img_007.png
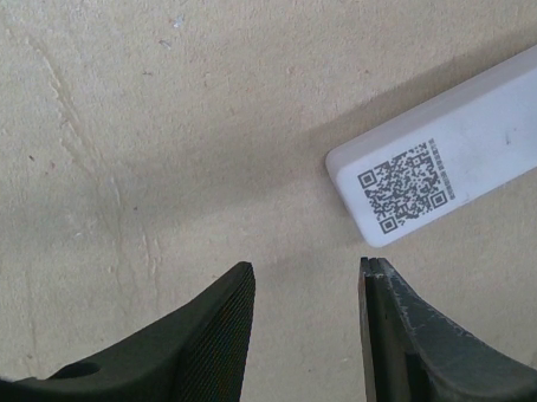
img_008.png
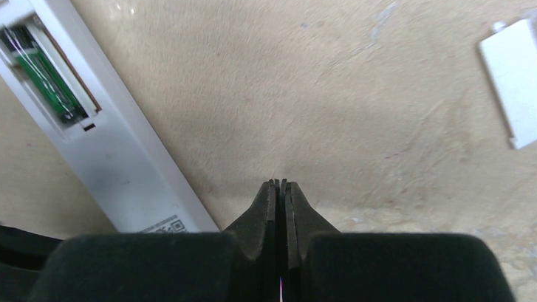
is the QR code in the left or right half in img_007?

right

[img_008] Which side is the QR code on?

left

